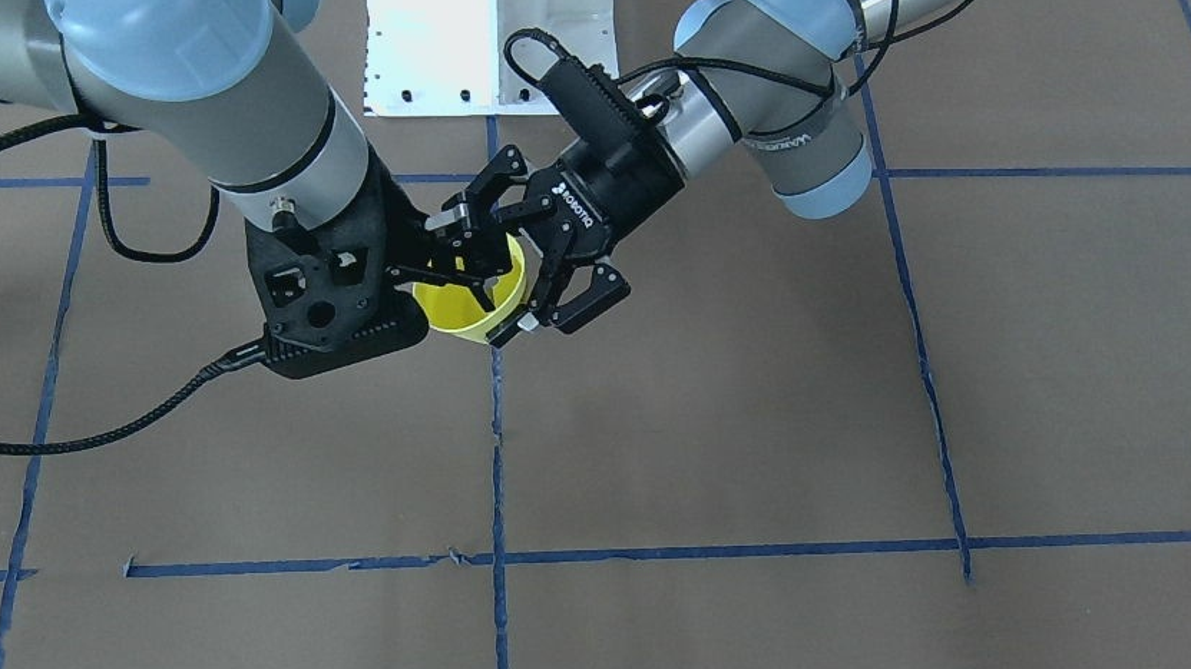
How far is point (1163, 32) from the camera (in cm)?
112.3
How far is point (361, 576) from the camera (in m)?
0.82
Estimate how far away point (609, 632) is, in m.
0.81
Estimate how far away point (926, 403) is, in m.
0.92
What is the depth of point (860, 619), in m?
0.82
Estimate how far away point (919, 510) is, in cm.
87.3
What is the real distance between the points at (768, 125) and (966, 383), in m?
0.37
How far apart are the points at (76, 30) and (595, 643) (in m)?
0.58
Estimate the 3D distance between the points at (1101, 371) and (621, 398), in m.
0.46
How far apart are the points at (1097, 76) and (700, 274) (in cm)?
52.7
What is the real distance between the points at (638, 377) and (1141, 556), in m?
0.46
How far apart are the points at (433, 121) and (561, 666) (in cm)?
57.3
